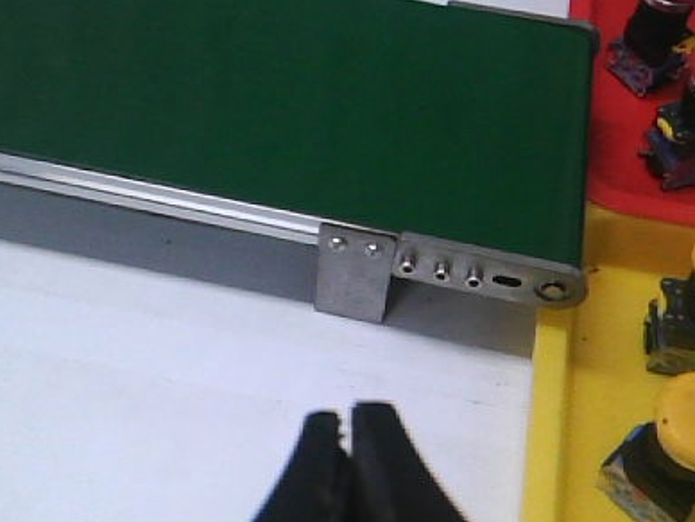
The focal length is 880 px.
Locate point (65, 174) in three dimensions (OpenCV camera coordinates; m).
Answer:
(-0.121, -0.037, 0.379)

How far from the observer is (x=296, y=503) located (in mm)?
88

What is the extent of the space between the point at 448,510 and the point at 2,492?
0.328 meters

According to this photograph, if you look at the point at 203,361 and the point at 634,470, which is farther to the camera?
the point at 203,361

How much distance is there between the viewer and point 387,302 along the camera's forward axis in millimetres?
433

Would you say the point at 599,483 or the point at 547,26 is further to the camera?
the point at 547,26

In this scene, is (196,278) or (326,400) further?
(196,278)

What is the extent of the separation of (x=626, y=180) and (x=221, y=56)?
0.230 metres

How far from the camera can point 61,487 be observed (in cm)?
37.1

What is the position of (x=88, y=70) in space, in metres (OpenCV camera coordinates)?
(-0.120, -0.088, 0.408)

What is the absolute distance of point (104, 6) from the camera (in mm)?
433

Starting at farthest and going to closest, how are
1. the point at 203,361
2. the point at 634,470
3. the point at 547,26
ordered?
the point at 547,26
the point at 203,361
the point at 634,470

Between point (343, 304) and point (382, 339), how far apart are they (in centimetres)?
2.6

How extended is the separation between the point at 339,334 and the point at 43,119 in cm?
16.6

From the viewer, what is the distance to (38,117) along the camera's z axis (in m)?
0.390

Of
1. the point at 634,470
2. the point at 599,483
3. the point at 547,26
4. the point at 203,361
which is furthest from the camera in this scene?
the point at 547,26

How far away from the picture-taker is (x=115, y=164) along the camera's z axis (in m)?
0.378

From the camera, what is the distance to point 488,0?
0.564 meters

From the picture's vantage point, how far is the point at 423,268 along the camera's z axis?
376mm

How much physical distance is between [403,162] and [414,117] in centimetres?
2.8

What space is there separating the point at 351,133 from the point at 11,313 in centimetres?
18.0

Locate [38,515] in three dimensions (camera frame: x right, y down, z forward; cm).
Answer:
(-12.6, 10.3, 36.4)

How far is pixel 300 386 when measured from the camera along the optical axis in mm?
405
